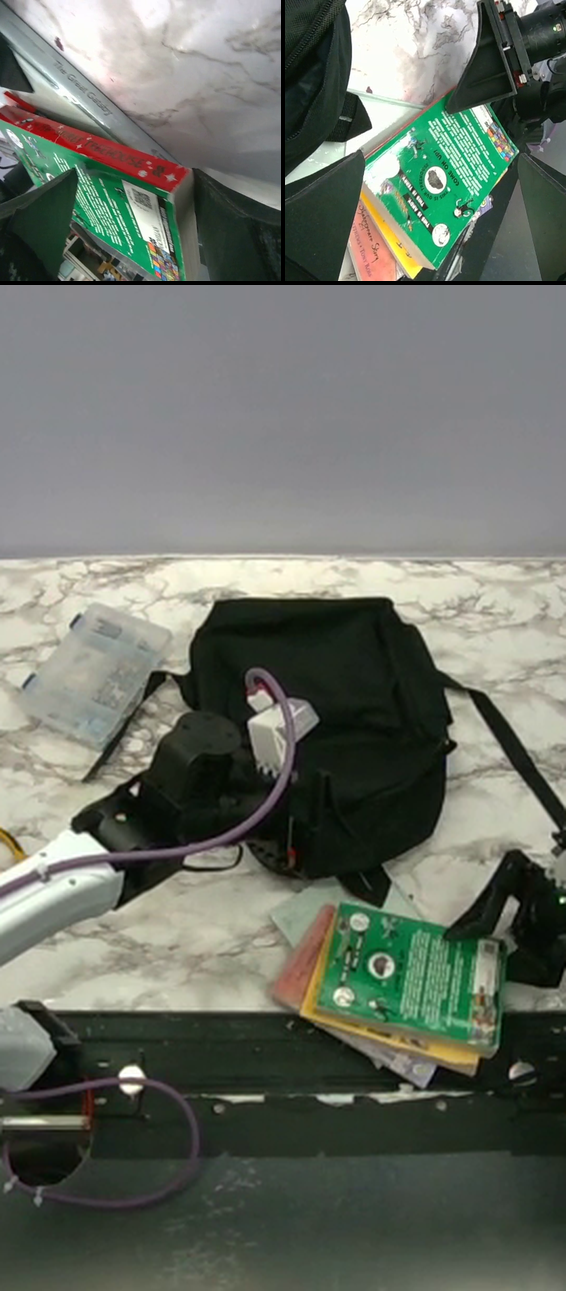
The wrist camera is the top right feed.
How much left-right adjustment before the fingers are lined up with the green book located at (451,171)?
right by 0.5 centimetres
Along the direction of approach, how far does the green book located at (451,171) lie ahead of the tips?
7.8 centimetres
